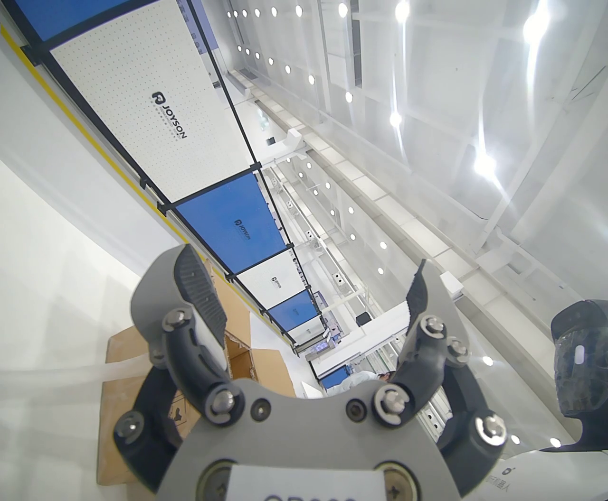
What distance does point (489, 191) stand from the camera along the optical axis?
3.682 meters

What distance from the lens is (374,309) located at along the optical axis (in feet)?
21.109

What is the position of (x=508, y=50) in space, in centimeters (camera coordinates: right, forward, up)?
(240.3, 241.9, 243.5)

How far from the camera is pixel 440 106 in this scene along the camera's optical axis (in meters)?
3.637

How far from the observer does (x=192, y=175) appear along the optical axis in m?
2.253

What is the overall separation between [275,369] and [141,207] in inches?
80.22

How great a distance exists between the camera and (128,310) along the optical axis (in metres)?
0.491

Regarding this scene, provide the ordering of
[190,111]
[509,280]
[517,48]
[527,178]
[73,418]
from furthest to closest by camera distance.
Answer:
[509,280]
[527,178]
[517,48]
[190,111]
[73,418]

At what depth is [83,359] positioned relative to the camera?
13.63 inches

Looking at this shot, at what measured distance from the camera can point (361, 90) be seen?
500.0 cm

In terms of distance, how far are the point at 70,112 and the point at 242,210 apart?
163.8 cm

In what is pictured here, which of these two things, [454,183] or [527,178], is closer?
[527,178]

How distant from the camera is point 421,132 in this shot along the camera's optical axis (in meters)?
4.285

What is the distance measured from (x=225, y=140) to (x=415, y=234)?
459.9 cm

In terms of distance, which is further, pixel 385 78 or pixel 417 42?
pixel 385 78

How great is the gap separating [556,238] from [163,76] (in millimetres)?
5053

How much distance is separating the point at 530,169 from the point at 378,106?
3.214 m

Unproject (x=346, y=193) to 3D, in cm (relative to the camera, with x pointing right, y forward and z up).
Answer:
(111.5, 677.3, 169.2)

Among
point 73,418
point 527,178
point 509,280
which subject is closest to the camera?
point 73,418

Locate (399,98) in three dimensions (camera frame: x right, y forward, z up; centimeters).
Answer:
(172.1, 422.7, 291.1)

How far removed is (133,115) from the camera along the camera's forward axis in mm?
1789

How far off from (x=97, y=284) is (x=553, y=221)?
183.21 inches

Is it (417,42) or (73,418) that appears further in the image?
(417,42)
